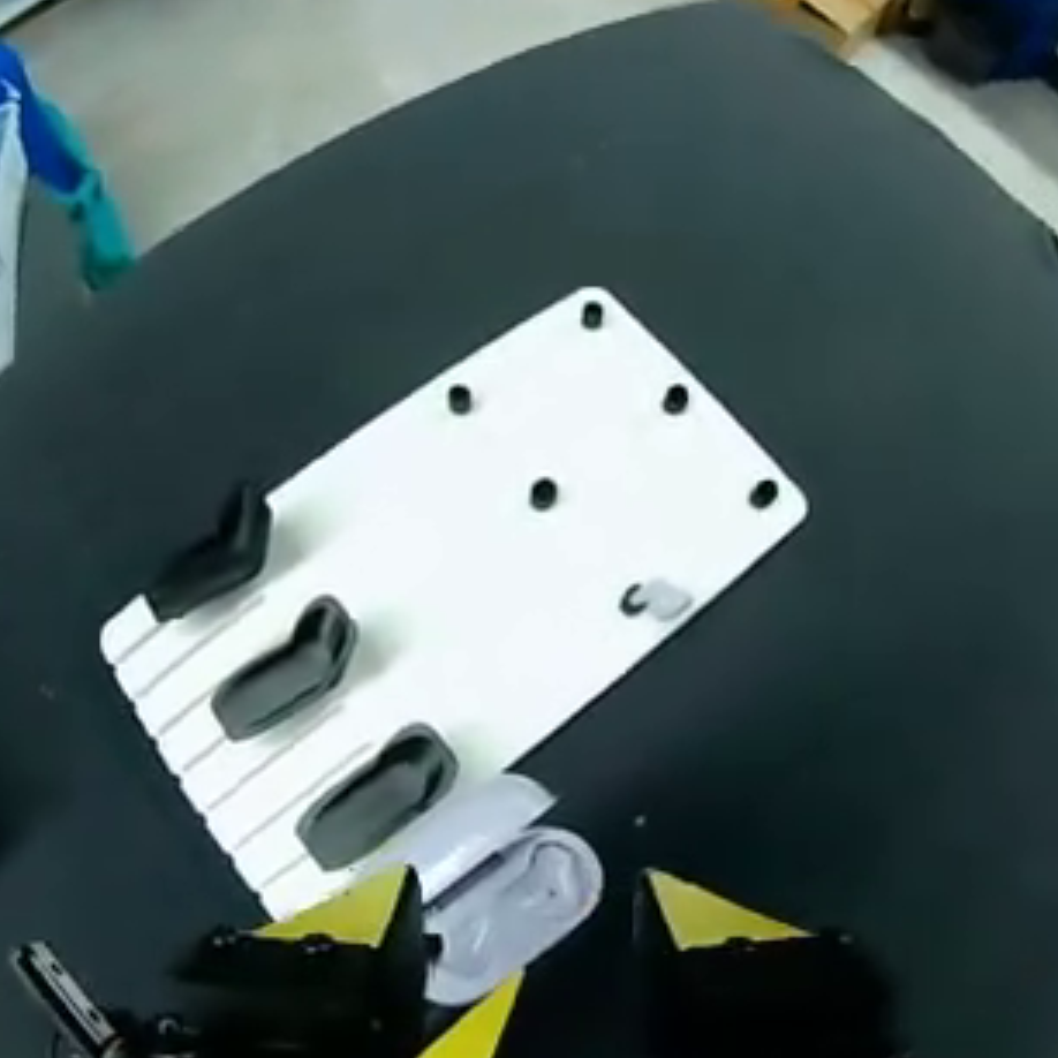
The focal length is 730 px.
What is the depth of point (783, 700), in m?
0.310
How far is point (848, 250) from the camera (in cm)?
38.1
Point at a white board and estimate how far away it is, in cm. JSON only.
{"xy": [482, 596], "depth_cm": 30.8}
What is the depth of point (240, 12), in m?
1.547
